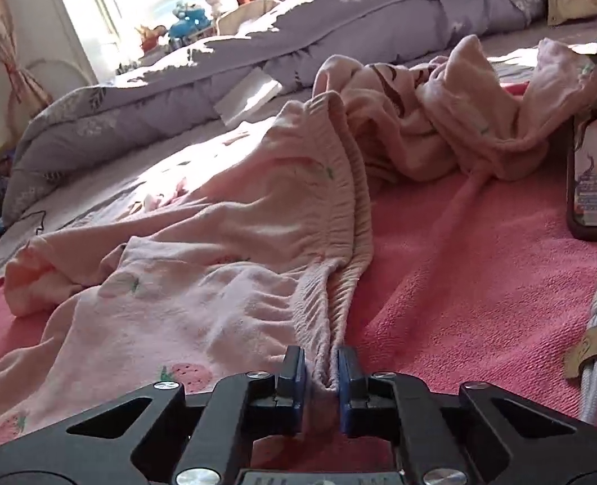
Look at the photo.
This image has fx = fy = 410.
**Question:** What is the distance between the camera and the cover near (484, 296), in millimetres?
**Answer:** That's 189 mm.

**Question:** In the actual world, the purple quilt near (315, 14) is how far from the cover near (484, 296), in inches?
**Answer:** 34.8 in

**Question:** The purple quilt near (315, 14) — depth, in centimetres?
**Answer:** I'd estimate 87.4 cm.

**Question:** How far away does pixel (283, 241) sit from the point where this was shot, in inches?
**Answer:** Maybe 10.9 in.

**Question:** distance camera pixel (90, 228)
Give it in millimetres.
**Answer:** Somewhere near 378 mm.

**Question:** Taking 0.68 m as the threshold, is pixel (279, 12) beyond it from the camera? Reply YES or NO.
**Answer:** YES

